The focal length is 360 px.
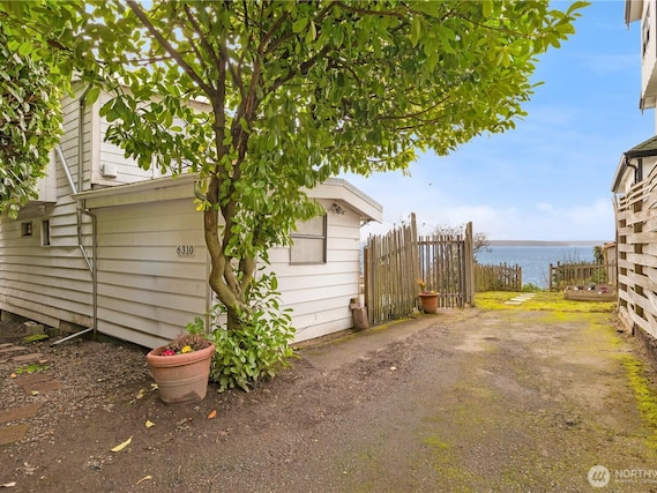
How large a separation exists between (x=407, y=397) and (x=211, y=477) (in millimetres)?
1856

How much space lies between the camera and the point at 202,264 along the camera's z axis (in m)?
4.42

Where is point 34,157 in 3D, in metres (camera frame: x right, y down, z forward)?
(-4.04, -1.22, 4.94)

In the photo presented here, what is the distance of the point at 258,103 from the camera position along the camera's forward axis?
10.7 ft

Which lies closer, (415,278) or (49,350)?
(49,350)

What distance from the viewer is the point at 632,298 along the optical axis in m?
4.88

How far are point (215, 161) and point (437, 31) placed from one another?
7.24 feet

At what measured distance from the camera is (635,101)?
12.3m

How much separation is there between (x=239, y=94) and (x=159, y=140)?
87 centimetres

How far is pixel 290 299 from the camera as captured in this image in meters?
5.16

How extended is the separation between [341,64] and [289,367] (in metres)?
3.18

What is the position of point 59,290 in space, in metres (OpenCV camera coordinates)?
(-5.37, 0.88, 7.19)

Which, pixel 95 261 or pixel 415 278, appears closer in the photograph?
pixel 95 261

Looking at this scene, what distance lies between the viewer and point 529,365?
423 cm

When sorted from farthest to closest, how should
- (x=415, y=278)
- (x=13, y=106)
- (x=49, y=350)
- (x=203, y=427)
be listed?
(x=415, y=278), (x=49, y=350), (x=13, y=106), (x=203, y=427)

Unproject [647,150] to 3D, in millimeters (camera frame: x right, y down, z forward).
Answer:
(6260, -1883, 7214)

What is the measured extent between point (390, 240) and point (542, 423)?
4.50 meters

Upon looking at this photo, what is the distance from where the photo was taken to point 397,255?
722cm

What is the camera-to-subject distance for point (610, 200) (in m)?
7.14

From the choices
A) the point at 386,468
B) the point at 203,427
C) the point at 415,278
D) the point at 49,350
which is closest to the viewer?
the point at 386,468

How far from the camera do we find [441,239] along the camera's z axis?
881 centimetres

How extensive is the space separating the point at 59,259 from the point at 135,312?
2998 millimetres

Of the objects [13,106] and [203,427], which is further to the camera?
[13,106]
